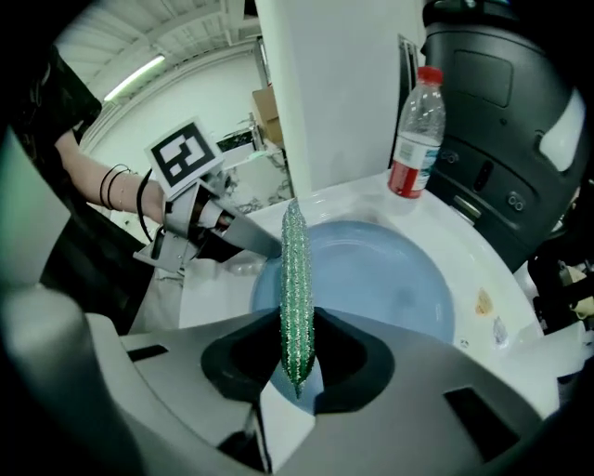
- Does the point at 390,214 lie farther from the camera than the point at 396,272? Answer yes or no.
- Yes
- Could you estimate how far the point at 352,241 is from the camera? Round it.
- 22 centimeters
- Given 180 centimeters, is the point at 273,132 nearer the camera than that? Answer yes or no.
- Yes
